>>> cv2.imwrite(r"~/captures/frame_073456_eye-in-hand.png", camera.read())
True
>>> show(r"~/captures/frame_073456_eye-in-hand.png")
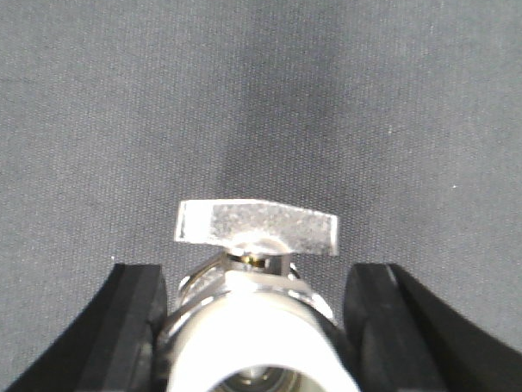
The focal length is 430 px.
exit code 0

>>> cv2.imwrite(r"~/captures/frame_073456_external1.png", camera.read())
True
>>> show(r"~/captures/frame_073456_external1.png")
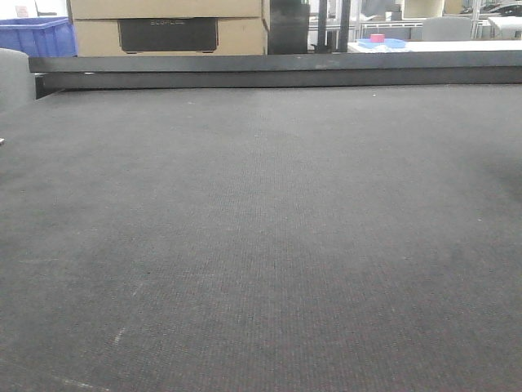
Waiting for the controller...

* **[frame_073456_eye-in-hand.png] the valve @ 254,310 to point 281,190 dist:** 17 cm
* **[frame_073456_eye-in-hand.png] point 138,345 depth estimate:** 8 cm
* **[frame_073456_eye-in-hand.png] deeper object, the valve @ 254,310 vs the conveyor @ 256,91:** The conveyor
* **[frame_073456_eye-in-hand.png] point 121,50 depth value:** 26 cm
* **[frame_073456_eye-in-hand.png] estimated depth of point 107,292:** 10 cm
